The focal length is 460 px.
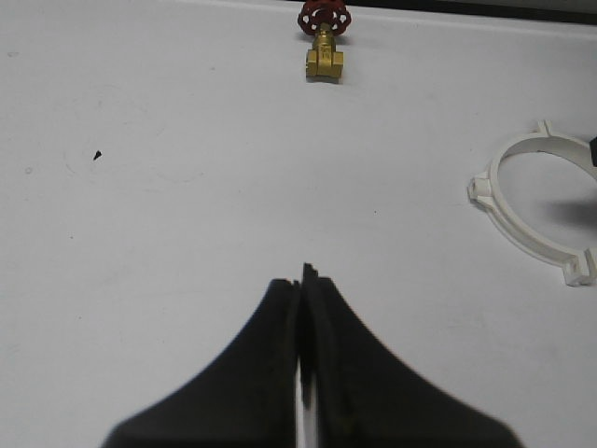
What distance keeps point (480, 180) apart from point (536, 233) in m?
0.059

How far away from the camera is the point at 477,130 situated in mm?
430

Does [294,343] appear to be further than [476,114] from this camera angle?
No

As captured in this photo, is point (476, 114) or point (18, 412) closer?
point (18, 412)

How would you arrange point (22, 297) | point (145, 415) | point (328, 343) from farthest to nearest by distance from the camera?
1. point (22, 297)
2. point (328, 343)
3. point (145, 415)

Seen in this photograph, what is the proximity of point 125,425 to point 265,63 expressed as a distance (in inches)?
16.85

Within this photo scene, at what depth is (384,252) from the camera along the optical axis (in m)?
0.350

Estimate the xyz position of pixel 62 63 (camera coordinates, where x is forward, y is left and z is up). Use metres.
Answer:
(0.428, 0.219, 0.130)

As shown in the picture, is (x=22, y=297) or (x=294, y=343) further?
(x=22, y=297)

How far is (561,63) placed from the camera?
494 millimetres

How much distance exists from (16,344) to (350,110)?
318mm

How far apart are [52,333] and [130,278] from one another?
5.7 cm

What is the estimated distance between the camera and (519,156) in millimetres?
417

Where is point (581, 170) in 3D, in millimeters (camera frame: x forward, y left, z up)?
(414, -253, 30)

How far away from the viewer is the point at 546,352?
1.046 ft

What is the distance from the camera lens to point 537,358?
1.036ft

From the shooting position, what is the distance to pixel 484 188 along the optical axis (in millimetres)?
374

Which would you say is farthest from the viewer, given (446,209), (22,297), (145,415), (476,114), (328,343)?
(476,114)

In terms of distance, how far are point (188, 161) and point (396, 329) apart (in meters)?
0.210

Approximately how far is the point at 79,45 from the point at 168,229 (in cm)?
22.6

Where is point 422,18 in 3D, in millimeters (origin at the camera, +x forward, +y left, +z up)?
(516, -138, 207)

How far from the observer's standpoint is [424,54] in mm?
482

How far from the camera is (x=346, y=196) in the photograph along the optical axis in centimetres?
37.6
